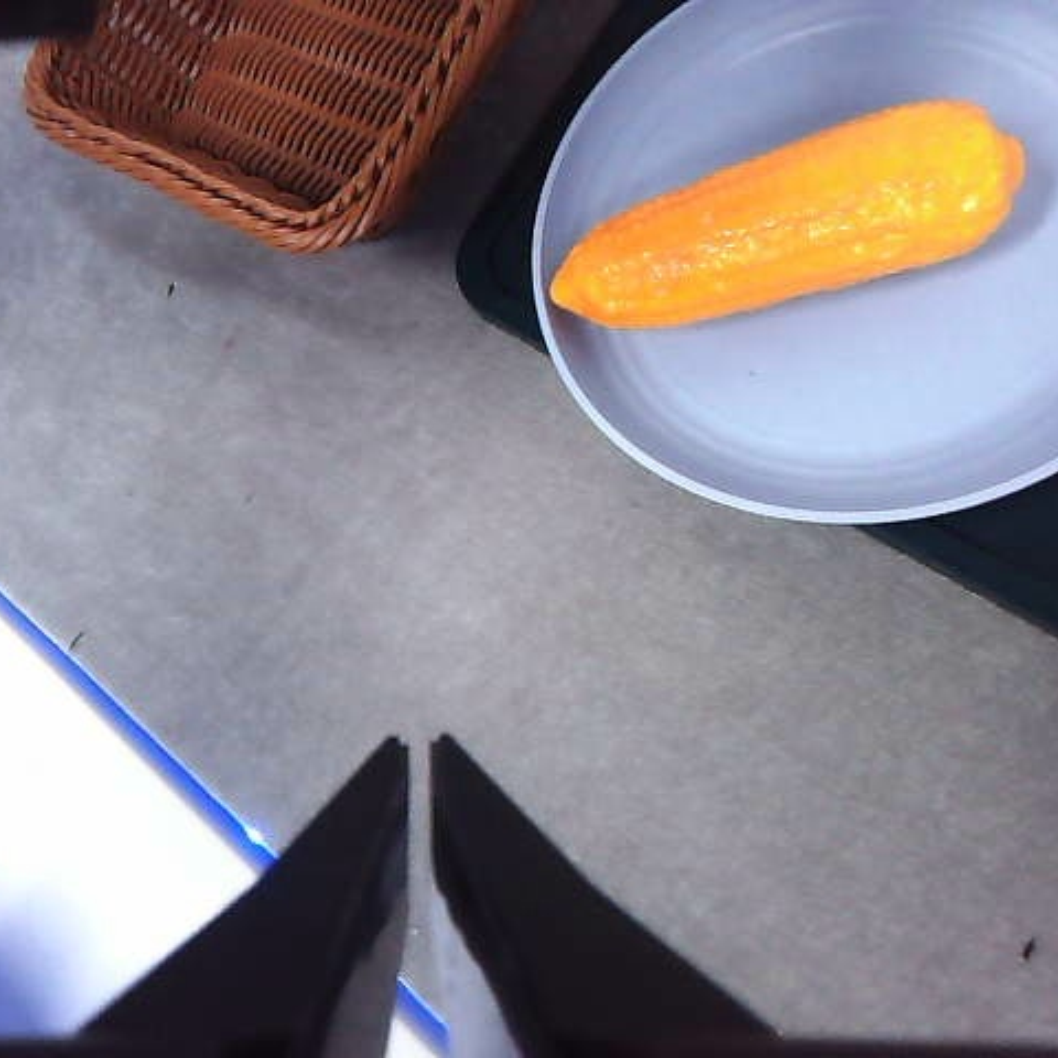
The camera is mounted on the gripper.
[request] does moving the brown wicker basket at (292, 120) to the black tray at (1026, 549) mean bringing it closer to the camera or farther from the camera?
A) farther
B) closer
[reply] B) closer
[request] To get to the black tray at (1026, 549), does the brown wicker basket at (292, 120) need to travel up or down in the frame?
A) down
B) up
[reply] A) down
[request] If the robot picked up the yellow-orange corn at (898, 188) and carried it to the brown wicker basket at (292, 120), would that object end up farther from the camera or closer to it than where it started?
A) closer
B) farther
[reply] B) farther
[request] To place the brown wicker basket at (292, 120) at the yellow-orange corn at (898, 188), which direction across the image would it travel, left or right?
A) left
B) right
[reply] B) right
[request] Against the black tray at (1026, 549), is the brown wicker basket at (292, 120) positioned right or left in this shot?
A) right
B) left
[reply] B) left
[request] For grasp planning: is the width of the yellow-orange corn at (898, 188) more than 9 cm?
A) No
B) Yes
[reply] A) No
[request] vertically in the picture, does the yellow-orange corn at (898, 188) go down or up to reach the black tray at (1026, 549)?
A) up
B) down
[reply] B) down
